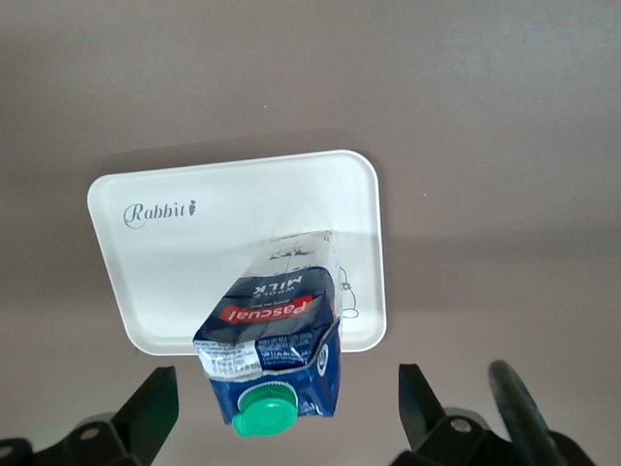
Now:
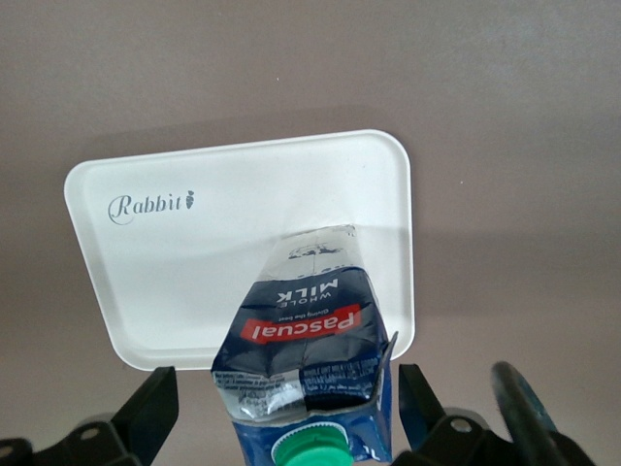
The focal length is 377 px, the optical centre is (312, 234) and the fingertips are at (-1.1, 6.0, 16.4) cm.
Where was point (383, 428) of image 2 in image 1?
[325, 390]
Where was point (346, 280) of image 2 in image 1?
[309, 277]
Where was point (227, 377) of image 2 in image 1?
[204, 345]
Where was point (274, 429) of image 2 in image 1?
[237, 384]
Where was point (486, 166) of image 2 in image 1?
[447, 181]
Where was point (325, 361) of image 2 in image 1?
[275, 334]
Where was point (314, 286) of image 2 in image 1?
[284, 282]
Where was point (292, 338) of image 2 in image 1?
[258, 320]
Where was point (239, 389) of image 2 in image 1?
[212, 354]
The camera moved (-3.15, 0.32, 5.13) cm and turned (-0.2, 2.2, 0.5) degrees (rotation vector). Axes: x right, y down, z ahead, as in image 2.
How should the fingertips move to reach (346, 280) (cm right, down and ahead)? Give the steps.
In image 1: (309, 277)
Lens distortion: small
Corrected for the turn = (309, 277) rotated by (0.2, -2.2, -0.5) degrees = (295, 276)
Disparity in x = 295 - 346 = -51 px
Pixels from centre = 295 - 312 = -17 px
Depth = (focal length * move right - pixels from centre * move ahead) / disparity = (377 * (-3.15) - (-17) * 5.13) / (-51) = (-1187.55 - (-87.21)) / (-51) = -1100.34 / (-51) = 21.6 cm
Right of the camera = (x - centre x) * depth / focal length = (346 - 312) * 21.6 / 377 = 1.9 cm
Down from the camera = (y - centre y) * depth / focal length = (280 - 234) * 21.6 / 377 = 2.6 cm
Offset = (right, down, depth) - fingertips = (1.9, 2.6, 21.6) - (-1.1, 6.0, 16.4) = (3.0, -3.4, 5.2) cm
Is that point where the fingertips would close? no
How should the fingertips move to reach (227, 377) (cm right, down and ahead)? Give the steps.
In image 1: (204, 345)
Lens distortion: small
Corrected for the turn = (204, 345) rotated by (0.2, -2.2, -0.5) degrees = (189, 346)
Disparity in x = 189 - 227 = -38 px
Pixels from centre = 189 - 312 = -123 px
Depth = (focal length * move right - pixels from centre * move ahead) / disparity = (377 * (-3.15) - (-123) * 5.13) / (-38) = (-1187.55 - (-630.99)) / (-38) = -556.56 / (-38) = 14.6 cm
Right of the camera = (x - centre x) * depth / focal length = (227 - 312) * 14.6 / 377 = -3.3 cm
Down from the camera = (y - centre y) * depth / focal length = (377 - 234) * 14.6 / 377 = 5.5 cm
Offset = (right, down, depth) - fingertips = (-3.3, 5.5, 14.6) - (-1.1, 6.0, 16.4) = (-2.2, -0.5, -1.8) cm
Is that point where the fingertips would close? maybe
